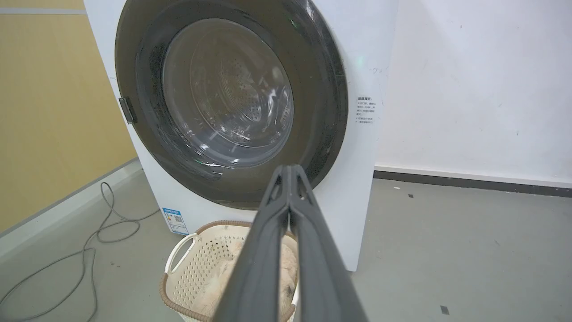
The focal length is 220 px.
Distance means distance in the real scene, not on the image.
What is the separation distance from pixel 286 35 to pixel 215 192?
1.263 ft

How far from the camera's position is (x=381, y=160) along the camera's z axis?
0.95 metres

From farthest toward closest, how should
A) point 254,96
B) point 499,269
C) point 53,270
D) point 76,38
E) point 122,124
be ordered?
point 122,124, point 76,38, point 53,270, point 499,269, point 254,96

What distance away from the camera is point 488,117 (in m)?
0.76

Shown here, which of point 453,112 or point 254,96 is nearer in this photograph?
point 254,96

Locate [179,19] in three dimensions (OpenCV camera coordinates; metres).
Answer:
(-0.191, -0.254, 0.386)

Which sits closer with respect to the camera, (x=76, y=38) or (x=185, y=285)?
(x=185, y=285)

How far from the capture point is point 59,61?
0.80 meters

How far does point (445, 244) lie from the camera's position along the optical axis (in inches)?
26.85

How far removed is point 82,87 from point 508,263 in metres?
1.67

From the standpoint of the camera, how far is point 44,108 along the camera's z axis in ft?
2.58

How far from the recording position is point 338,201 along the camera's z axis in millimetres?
489

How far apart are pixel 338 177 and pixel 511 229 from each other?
2.394 feet

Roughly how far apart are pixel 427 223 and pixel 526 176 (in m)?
0.48

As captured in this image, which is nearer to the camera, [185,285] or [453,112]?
[185,285]

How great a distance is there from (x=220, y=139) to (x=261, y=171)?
148 mm

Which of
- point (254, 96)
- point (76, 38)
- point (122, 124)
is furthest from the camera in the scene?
point (122, 124)

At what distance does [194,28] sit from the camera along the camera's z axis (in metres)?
0.41

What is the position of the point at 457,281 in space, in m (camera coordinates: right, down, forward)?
(0.471, 0.332, 0.578)

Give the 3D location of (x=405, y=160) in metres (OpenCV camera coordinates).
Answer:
(0.506, 0.000, 0.918)

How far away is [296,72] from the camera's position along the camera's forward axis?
1.188 ft

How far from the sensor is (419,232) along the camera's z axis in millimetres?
731

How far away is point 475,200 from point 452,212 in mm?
139
